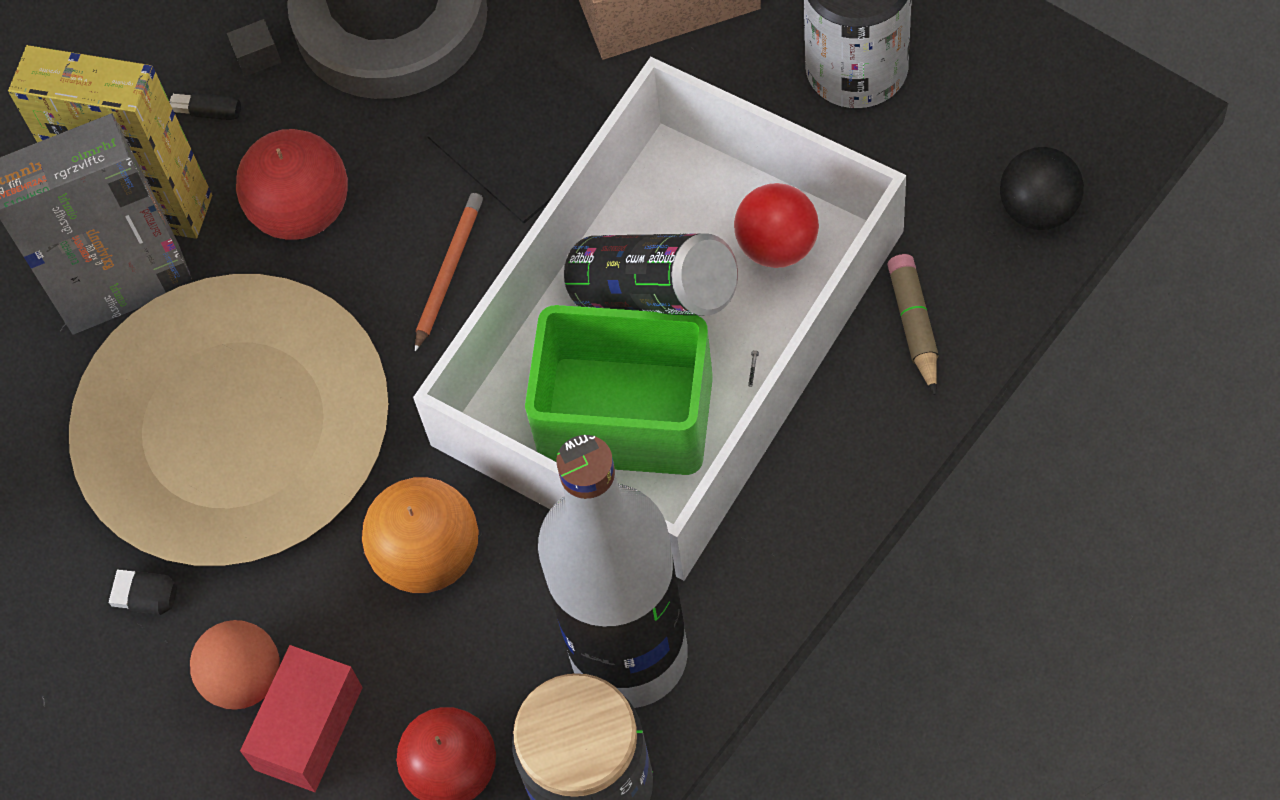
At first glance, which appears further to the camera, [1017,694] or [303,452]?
[1017,694]

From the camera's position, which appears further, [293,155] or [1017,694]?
[1017,694]

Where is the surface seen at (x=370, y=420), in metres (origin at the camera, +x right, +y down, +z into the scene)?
(-0.182, 0.014, 1.609)

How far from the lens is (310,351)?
1644 millimetres

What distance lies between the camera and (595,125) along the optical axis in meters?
1.712

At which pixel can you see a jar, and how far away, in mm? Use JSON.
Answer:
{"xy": [581, 742], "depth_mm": 1399}

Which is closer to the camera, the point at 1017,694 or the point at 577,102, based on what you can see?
the point at 577,102

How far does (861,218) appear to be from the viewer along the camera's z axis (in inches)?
65.45

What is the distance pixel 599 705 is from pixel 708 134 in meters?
0.466

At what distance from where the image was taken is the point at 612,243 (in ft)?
5.213

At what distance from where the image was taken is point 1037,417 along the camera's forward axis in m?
2.273

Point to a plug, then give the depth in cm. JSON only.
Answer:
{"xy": [143, 592], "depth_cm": 156.4}

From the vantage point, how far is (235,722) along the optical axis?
153.8 cm

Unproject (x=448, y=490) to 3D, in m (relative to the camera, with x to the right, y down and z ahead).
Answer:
(-0.124, 0.058, 1.536)

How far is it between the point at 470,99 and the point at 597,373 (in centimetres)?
24.6

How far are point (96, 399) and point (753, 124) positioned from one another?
48.9 centimetres

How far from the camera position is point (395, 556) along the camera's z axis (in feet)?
4.971

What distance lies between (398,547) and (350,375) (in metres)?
0.166

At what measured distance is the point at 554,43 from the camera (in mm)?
1750
